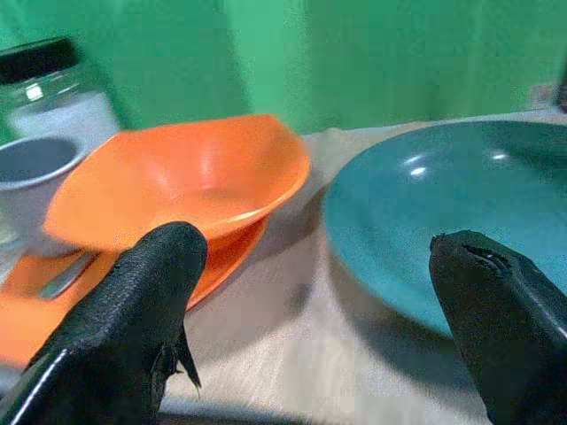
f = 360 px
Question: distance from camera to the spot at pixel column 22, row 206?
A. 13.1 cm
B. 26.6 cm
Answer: B

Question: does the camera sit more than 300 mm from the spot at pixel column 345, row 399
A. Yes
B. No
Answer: B

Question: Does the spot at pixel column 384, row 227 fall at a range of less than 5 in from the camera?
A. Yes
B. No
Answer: B

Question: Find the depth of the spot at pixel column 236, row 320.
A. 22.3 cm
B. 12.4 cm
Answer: A

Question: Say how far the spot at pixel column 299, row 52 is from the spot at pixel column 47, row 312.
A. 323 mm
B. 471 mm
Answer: A

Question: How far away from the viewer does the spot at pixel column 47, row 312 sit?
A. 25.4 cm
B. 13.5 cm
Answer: A

